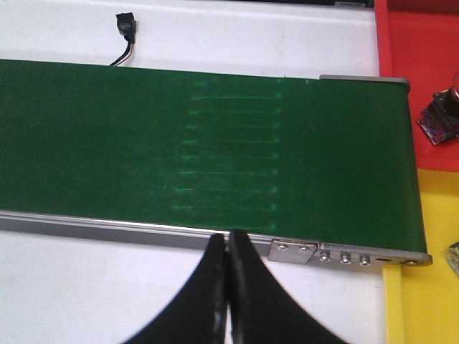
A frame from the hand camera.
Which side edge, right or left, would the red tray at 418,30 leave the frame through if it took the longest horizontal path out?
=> left
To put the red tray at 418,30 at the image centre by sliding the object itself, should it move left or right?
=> left
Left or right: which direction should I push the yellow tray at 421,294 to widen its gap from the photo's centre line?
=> right
